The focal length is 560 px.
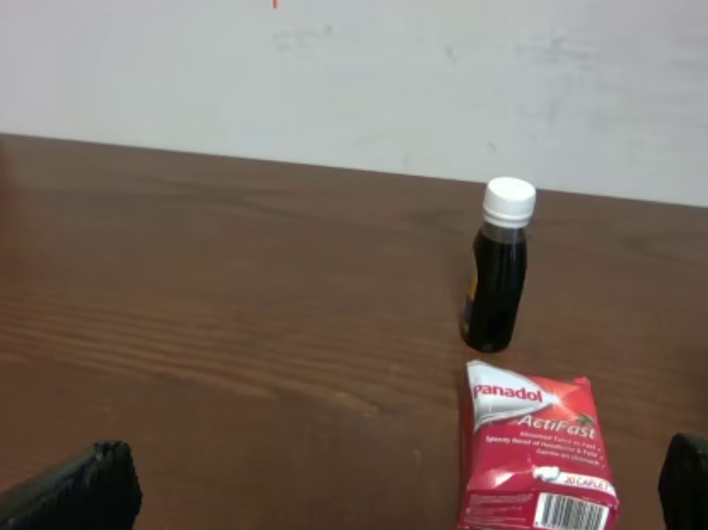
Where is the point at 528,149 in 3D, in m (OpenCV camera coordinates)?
(0.178, -0.118, 0.556)

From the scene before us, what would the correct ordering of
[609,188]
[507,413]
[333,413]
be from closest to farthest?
1. [507,413]
2. [333,413]
3. [609,188]

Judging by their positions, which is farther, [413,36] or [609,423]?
[413,36]

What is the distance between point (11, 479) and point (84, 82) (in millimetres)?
483

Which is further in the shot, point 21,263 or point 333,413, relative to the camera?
point 21,263

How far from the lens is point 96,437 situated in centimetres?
30.6

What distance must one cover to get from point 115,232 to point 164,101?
0.20 meters

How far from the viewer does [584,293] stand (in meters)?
0.42

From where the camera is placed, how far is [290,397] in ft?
1.08

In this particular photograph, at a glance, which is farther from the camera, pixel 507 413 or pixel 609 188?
pixel 609 188

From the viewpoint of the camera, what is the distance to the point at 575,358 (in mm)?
361

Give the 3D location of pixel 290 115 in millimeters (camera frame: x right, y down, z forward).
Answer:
(-66, -159, 595)

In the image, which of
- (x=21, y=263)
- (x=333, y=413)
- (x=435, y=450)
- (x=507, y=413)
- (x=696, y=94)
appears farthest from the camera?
(x=696, y=94)

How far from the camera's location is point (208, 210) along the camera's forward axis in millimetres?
533

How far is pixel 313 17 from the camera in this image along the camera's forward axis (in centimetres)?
53.6

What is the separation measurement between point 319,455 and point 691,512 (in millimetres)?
243

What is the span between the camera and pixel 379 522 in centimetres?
26.3

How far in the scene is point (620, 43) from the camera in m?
0.49

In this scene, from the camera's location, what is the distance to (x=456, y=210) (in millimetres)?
542

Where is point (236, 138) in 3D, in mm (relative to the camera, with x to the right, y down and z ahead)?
(-129, -140, 625)

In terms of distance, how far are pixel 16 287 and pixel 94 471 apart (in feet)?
1.31

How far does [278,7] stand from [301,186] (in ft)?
0.57

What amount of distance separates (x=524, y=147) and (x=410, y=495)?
394mm
